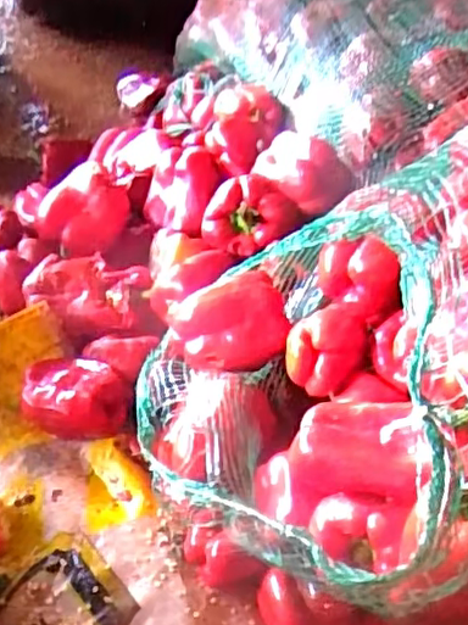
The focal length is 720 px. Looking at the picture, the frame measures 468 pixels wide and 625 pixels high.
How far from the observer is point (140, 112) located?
122.2 cm

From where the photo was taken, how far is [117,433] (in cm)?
75.5

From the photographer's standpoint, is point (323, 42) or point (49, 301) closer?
point (49, 301)

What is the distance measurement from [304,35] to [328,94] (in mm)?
104

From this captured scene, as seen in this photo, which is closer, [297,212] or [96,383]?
[96,383]

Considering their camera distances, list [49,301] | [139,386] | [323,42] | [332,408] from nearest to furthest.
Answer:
[332,408], [139,386], [49,301], [323,42]

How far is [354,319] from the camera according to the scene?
25.28 inches

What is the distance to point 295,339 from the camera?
65.5 centimetres

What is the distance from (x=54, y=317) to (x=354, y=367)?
33.9 cm

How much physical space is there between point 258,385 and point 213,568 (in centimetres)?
17.6

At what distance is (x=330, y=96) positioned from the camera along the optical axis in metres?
0.914

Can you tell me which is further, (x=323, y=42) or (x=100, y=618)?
(x=323, y=42)

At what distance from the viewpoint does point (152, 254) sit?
2.834 ft

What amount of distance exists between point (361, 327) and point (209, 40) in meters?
0.615

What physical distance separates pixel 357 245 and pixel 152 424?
0.253m

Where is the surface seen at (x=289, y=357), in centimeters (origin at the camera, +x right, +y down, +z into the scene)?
(5.0, 4.3, 66.0)

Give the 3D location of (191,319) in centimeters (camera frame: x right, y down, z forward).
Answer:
(-4.1, 0.9, 70.2)

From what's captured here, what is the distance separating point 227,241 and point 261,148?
0.396 ft

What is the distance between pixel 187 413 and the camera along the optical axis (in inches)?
26.21

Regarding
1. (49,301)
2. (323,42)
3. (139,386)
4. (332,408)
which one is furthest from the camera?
(323,42)

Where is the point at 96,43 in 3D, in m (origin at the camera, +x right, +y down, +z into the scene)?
(-0.263, -0.505, 1.435)

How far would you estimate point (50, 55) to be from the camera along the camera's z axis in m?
1.423

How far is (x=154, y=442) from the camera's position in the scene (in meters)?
0.668
